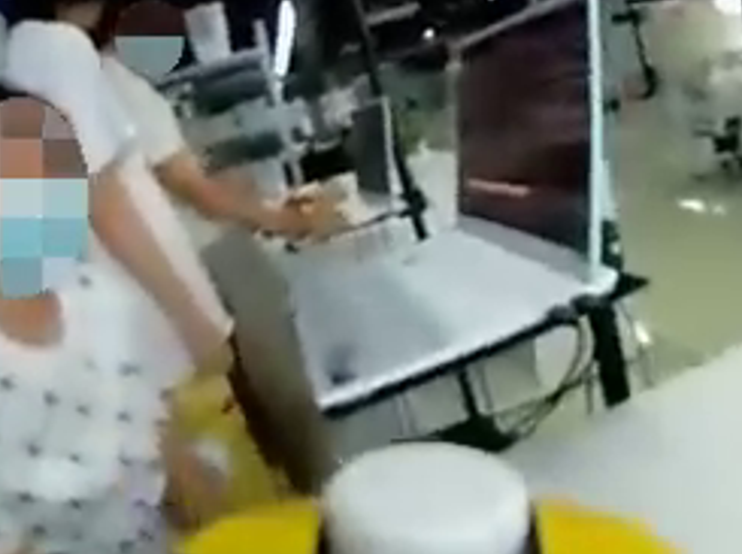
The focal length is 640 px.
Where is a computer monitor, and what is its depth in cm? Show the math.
Pixel: (528, 71)
Edges: (531, 10), (531, 249)
Apparent size = 249 − 10 = 239 px
Real size ≈ 22.9 cm
Distance from the camera = focal length × real size ÷ apparent size = 640 × 22.9 ÷ 239 = 61.3 cm
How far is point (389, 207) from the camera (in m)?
1.476
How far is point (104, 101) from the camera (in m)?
0.893
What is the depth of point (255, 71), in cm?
474.0
